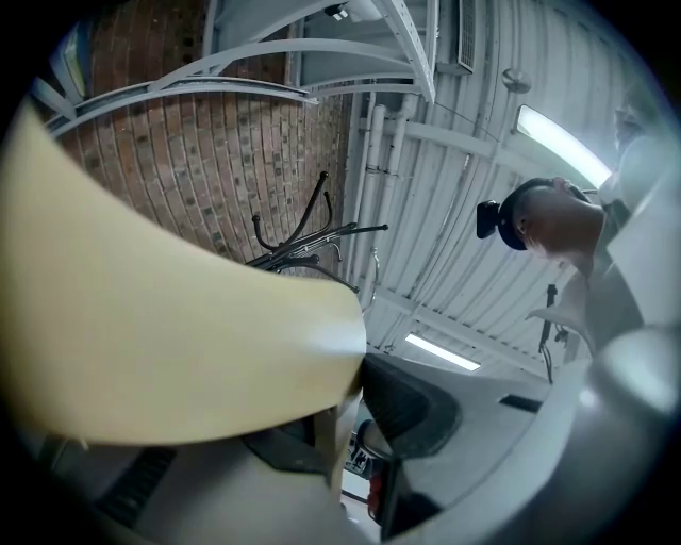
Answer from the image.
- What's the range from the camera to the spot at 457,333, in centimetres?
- 188.6 centimetres
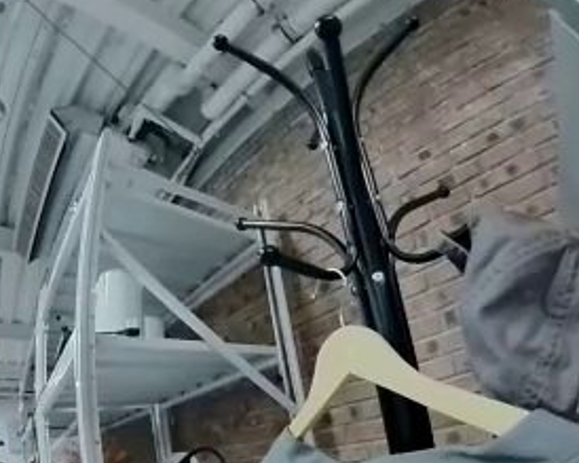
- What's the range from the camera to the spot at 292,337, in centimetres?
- 96.5 centimetres
